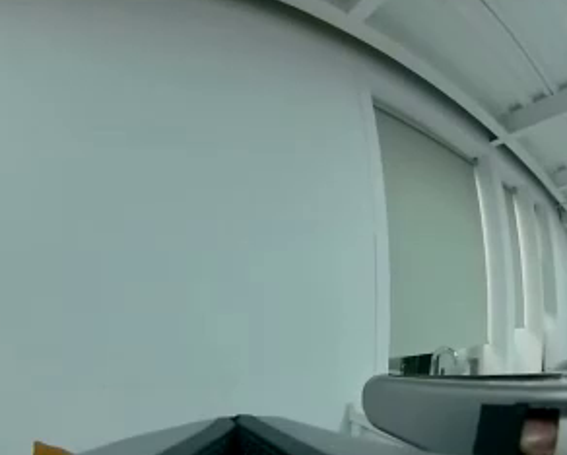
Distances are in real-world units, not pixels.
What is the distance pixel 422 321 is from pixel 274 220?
126.2 cm

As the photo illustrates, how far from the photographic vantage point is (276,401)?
0.979 metres

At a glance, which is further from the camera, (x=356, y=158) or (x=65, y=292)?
(x=356, y=158)

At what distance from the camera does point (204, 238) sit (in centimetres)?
99.5

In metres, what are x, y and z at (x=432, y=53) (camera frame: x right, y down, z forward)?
(1.084, -1.255, 1.969)

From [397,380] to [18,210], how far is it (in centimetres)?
105.1

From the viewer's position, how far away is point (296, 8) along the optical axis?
1.638 metres

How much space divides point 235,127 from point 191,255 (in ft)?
1.850

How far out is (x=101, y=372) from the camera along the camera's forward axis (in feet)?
2.324

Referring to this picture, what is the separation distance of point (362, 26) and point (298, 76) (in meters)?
0.587

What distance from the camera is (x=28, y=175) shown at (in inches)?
29.06

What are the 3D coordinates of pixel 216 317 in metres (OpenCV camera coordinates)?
(-0.223, 0.306, 0.944)

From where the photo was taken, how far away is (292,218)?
1.206m

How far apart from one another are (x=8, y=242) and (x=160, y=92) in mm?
772

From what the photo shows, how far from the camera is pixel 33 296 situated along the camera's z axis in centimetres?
66.3

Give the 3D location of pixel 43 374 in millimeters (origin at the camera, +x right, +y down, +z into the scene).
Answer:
(-702, 420, 615)

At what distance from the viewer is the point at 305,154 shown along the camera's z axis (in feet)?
4.371

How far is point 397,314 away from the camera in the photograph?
1.645 metres

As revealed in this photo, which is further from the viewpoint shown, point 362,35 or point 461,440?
point 362,35

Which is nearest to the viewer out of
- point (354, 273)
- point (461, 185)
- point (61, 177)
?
point (61, 177)

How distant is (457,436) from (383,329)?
1.374 m

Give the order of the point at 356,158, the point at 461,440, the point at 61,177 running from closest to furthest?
1. the point at 461,440
2. the point at 61,177
3. the point at 356,158

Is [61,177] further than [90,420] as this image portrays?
Yes
